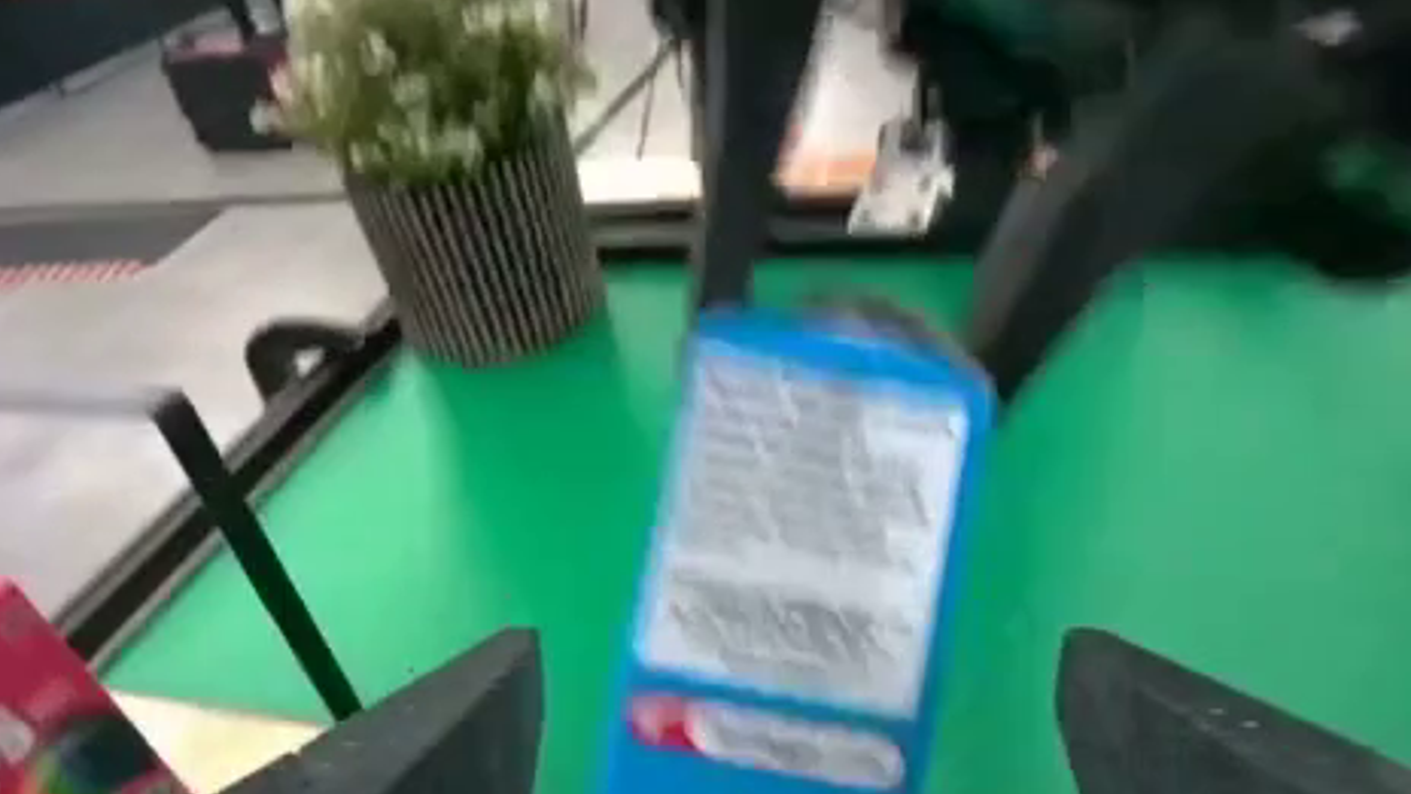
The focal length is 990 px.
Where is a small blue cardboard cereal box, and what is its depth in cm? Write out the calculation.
Position in the image: (783, 655)
Edge pixels: (623, 663), (927, 724)
Size in pixels = √((927 − 623)² + (724 − 663)²) = 310 px
Real size ≈ 4.0 cm
Depth = focal length × real size ÷ size in pixels = 990 × 4.0 ÷ 310 = 12.8 cm
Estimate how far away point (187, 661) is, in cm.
43.5
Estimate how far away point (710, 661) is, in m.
0.127
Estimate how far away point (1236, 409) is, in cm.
45.4
